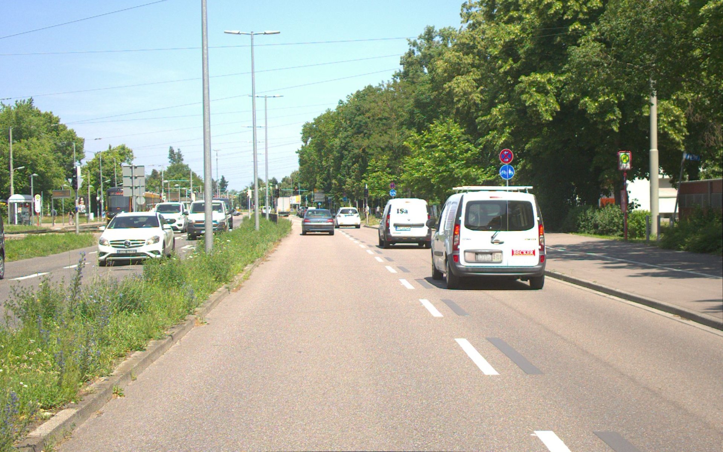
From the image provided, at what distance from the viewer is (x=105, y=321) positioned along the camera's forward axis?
39.7 ft

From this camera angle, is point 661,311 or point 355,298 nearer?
point 661,311

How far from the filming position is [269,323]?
1658 centimetres

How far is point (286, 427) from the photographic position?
890 cm

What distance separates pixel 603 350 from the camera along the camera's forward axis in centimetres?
1350

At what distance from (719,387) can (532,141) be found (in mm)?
46911

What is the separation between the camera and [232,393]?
10.5m

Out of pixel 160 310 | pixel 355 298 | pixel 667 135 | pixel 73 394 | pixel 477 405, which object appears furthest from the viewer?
pixel 667 135

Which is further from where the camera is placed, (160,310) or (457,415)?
(160,310)

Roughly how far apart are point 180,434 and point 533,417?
2526 millimetres

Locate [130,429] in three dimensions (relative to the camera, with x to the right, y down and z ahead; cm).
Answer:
(-155, 140, 874)

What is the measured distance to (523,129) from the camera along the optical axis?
58912 millimetres

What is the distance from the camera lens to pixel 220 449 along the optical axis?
8.26 m

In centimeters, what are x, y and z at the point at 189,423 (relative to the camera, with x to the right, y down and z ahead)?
(-118, 140, 898)

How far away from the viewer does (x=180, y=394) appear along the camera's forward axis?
34.3ft

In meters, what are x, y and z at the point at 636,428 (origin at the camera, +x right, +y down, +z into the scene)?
(1.92, 1.42, 8.95)

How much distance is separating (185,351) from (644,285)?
11004 mm

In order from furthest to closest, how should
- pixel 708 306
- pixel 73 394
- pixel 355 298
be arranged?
1. pixel 355 298
2. pixel 708 306
3. pixel 73 394

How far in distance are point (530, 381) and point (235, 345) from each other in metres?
4.00

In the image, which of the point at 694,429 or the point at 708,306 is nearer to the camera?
the point at 694,429

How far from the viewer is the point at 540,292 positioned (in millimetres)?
22092

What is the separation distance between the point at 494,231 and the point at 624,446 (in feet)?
45.5

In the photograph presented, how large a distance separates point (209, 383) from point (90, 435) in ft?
8.07
